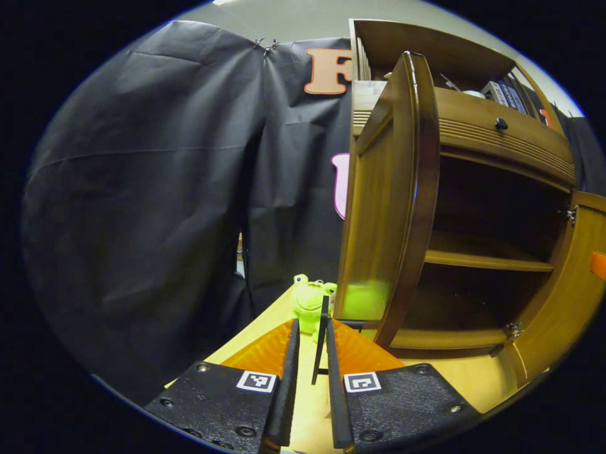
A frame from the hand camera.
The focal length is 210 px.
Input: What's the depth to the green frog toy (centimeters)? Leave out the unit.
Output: 51.3
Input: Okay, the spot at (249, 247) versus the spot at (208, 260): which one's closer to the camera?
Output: spot at (208, 260)
